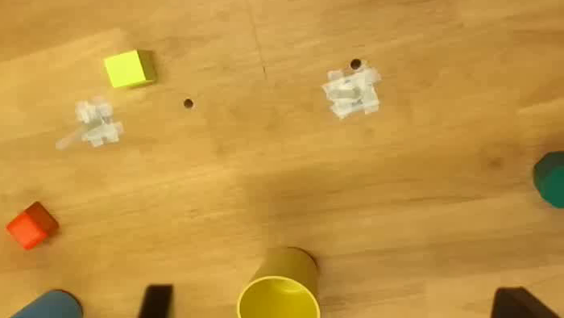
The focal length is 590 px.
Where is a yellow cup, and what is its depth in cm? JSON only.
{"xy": [279, 308], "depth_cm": 60.8}
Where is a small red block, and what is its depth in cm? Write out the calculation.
Pixel: (32, 225)
Endpoints: (16, 240), (48, 213)
Size in the image = √((48 − 16)² + (240 − 213)²) = 42 px
True size ≈ 4.5 cm
Distance = focal length × true size / size in the image = 590 × 4.5 / 42 = 63.2 cm
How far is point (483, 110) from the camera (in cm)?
50.5
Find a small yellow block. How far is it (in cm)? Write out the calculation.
Pixel: (129, 66)
Endpoints: (107, 74), (152, 64)
Size in the image = √((152 − 107)² + (74 − 64)²) = 46 px
True size ≈ 4.2 cm
Distance = focal length × true size / size in the image = 590 × 4.2 / 46 = 53.9 cm
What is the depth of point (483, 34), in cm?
48.0
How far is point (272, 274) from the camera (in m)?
0.54
